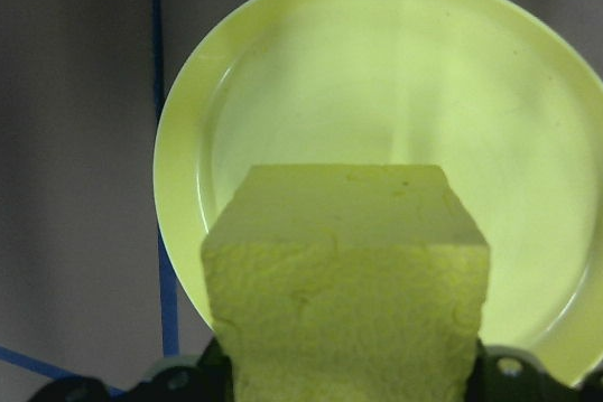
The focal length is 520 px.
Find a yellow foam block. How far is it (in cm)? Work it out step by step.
Pixel: (349, 286)
Edge pixels: (205, 283), (488, 283)
Span in the image = 488 − 205 = 283 px
Physical span ≈ 6.1 cm
Depth = focal length × physical span / span in the image = 520 × 6.1 / 283 = 11.2 cm
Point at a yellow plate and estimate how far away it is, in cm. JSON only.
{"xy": [545, 157], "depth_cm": 18.8}
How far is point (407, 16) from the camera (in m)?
0.19
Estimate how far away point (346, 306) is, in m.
0.11
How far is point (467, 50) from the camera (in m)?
0.19
